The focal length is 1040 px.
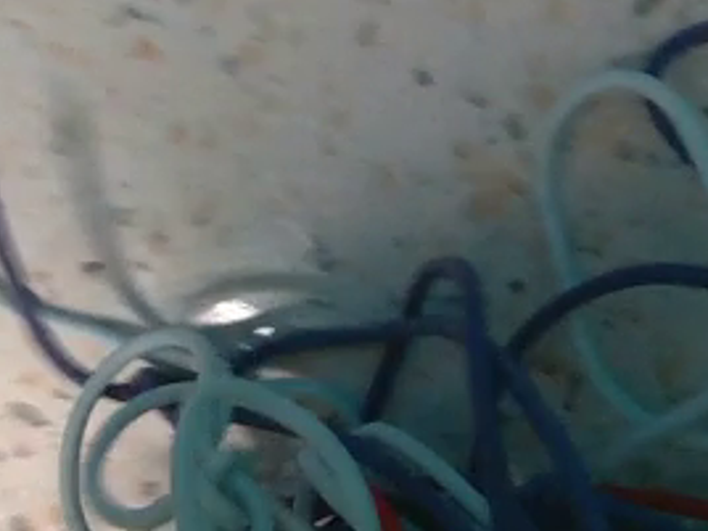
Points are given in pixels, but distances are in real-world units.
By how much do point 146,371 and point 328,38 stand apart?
42mm

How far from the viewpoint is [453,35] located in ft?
0.321

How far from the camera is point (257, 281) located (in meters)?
0.110

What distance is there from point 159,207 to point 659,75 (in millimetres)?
53

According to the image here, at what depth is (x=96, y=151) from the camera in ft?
0.368

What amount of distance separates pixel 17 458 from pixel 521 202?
0.066 m

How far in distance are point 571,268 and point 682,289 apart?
0.036 feet

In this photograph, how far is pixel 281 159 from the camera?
10.6cm

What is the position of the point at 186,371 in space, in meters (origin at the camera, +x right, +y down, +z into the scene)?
(-0.017, 0.011, 0.114)

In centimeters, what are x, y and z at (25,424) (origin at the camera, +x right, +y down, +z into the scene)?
(-3.7, 1.8, 12.3)

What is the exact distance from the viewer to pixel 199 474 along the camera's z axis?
9.9 cm

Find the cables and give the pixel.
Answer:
(513,516)

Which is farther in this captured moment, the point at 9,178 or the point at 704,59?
the point at 9,178

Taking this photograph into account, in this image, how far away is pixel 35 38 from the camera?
11.1 centimetres

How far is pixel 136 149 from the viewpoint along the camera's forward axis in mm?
111

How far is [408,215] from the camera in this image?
0.104m
